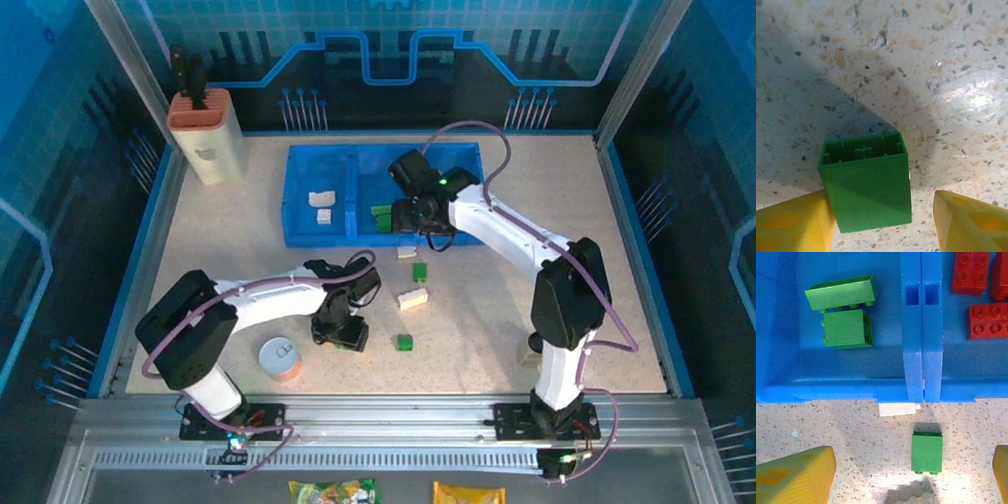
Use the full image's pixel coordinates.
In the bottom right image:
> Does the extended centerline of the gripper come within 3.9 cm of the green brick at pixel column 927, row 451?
No
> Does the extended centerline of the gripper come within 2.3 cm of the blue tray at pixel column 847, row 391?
No
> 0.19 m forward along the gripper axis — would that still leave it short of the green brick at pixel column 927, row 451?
No
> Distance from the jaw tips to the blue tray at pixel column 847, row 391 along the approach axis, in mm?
To be level with the blue tray at pixel column 847, row 391, the gripper must still advance 83 mm.
